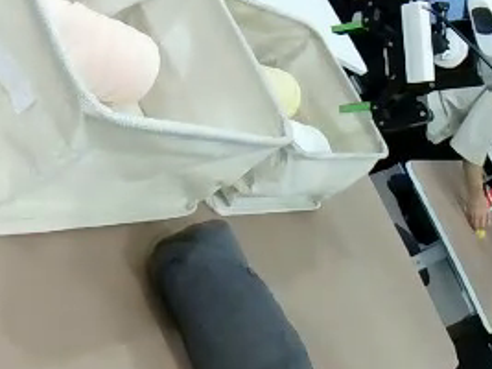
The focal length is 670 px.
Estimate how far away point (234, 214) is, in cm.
71.6
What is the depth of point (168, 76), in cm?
63.8
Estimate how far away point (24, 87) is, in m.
0.389
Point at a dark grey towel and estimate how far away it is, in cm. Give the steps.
Pixel: (244, 347)
Edge pixels: (196, 368), (290, 325)
Size in pixels = √((290 − 196)² + (368 − 325)²) = 103 px
True size ≈ 8.2 cm
Depth = focal length × true size / size in pixels = 670 × 8.2 / 103 = 53.3 cm
